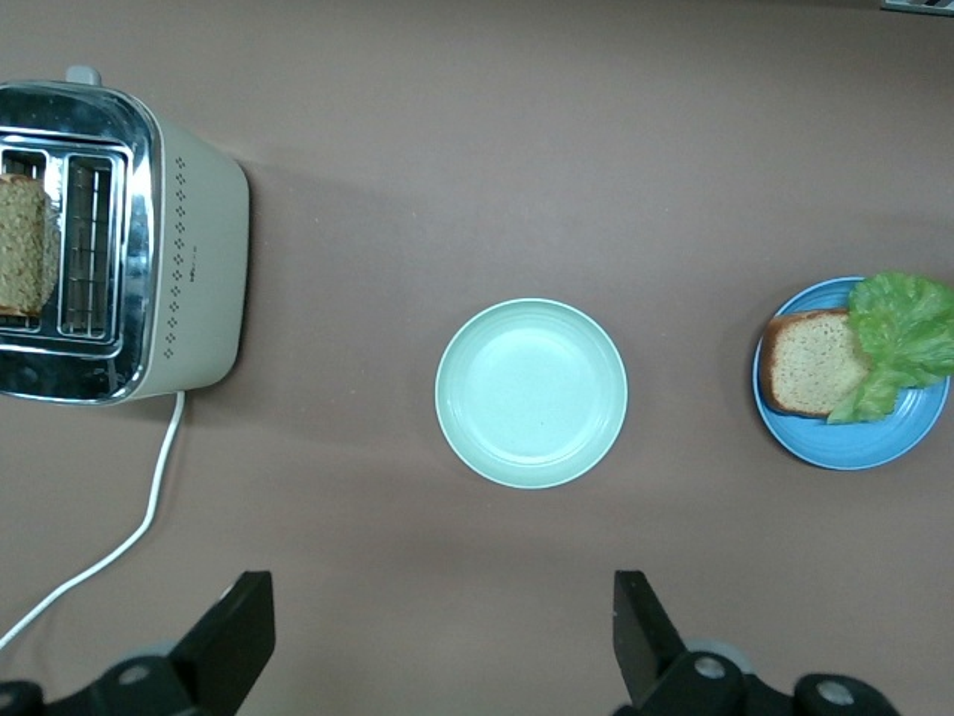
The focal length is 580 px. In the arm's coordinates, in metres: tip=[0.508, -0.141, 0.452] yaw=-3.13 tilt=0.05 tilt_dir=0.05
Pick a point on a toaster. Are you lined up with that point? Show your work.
Toaster: pixel (140, 316)
Going straight down, the gripper lands at: (493, 383)
Offset right in the image: about -0.271 m
Offset up in the image: about 0.080 m
Image right, in the arm's axes = (cos(yaw), sin(yaw)) = (cos(-3.13), sin(-3.13)) = (-1.000, -0.012)
Image up, in the arm's axes = (-sin(yaw), cos(yaw)) = (0.012, -1.000)
Move = offset right * image right + offset up * image up = -0.271 * (-1.000, -0.012) + 0.080 * (0.012, -1.000) = (0.272, -0.077) m
Target = tip + move = (0.508, -0.141) + (0.272, -0.077) = (0.780, -0.218) m
Distance to move = sqrt(0.272^2 + (-0.077)^2) = 0.283 m
Lined up (within 0.02 m)? 0.283 >= 0.02, so no
